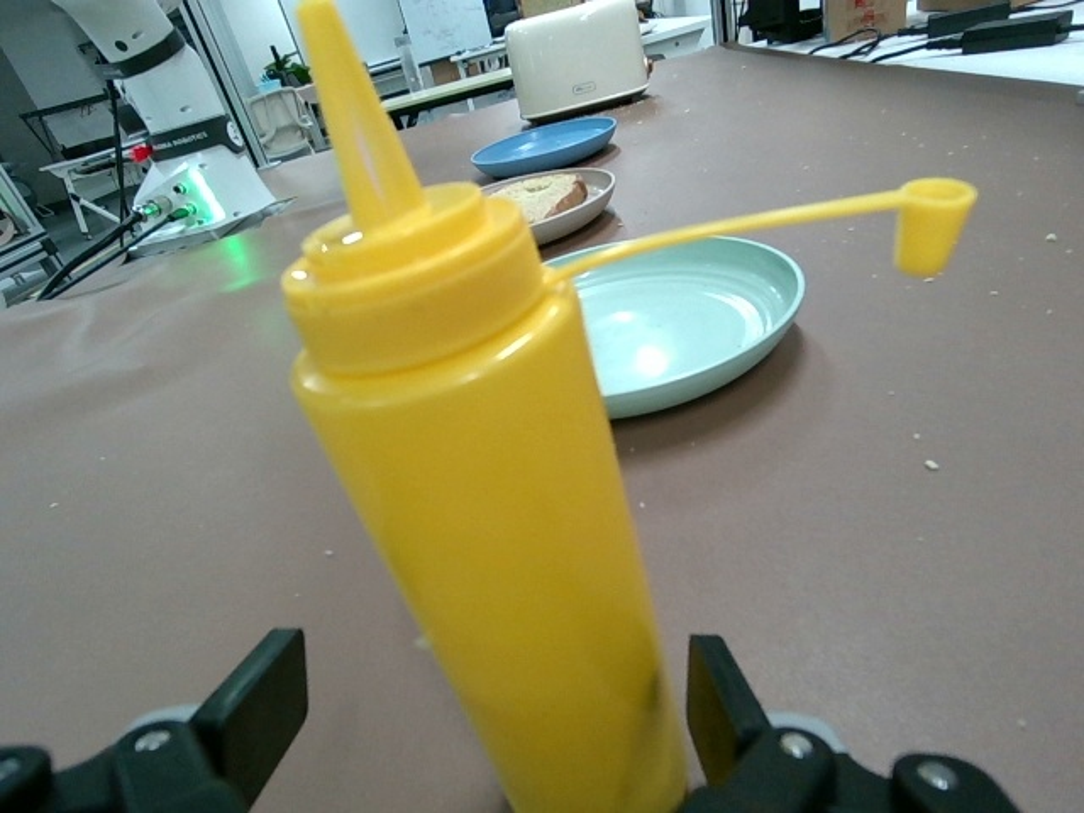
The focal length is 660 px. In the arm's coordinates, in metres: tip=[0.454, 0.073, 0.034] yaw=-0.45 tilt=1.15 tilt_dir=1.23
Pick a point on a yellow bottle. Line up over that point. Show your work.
Yellow bottle: pixel (492, 559)
Going straight down, the gripper lands at: (544, 742)
Error right in the image ≈ 0.017 m (as if seen from straight overhead; perspective puts the point's pixel left of the landing spot)
Error up in the image ≈ -0.034 m (as if seen from straight overhead; perspective puts the point's pixel above the landing spot)
Image right, in the arm's axes = (cos(yaw), sin(yaw)) = (cos(-0.45), sin(-0.45)) = (0.900, -0.435)
Image up, in the arm's axes = (-sin(yaw), cos(yaw)) = (0.435, 0.900)
Move = error right × image right + error up × image up = 0.017 × (0.900, -0.435) + (-0.034) × (0.435, 0.900) = (0.001, -0.038) m
New position = tip + move = (0.454, 0.073) + (0.001, -0.038) = (0.455, 0.035) m
Distance to move = √(0.001² + (-0.038)²) = 0.038 m
Lined up to begin with (within 0.02 m)? 0.038 ≥ 0.02, so no
